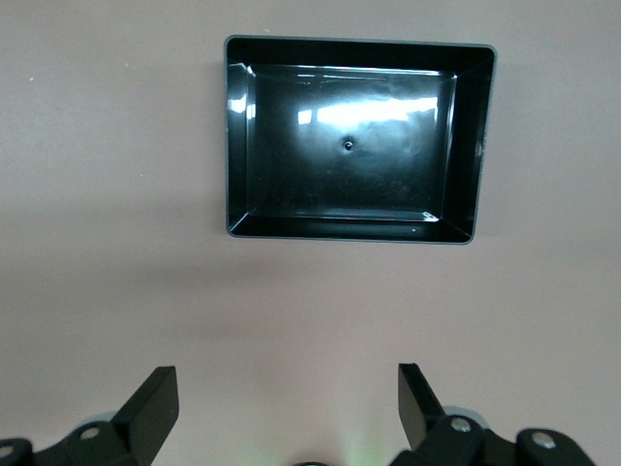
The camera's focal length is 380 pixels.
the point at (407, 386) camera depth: 134 mm
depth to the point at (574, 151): 561 mm
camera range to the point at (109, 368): 641 mm
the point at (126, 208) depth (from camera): 578 mm
